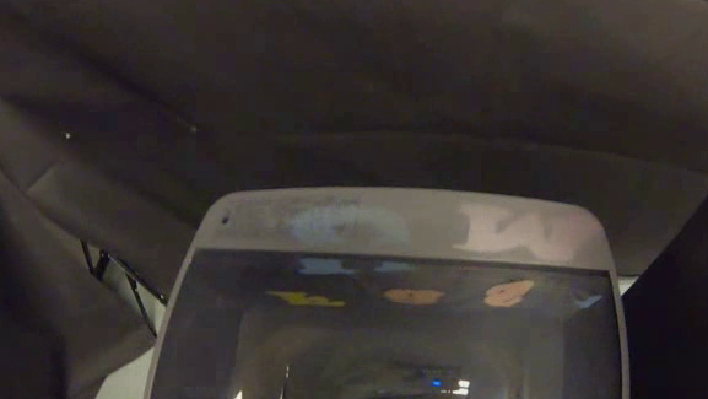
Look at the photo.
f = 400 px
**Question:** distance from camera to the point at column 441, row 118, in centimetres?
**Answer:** ~57.5 centimetres.

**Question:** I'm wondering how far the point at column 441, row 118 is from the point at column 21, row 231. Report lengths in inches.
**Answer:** ~35.8 inches.

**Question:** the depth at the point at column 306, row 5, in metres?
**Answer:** ~0.458 metres.

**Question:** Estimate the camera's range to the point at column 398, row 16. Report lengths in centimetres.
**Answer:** ~45.7 centimetres.

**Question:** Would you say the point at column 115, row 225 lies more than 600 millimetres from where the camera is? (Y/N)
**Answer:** Y.

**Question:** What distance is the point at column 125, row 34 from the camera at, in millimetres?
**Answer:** ~486 millimetres.

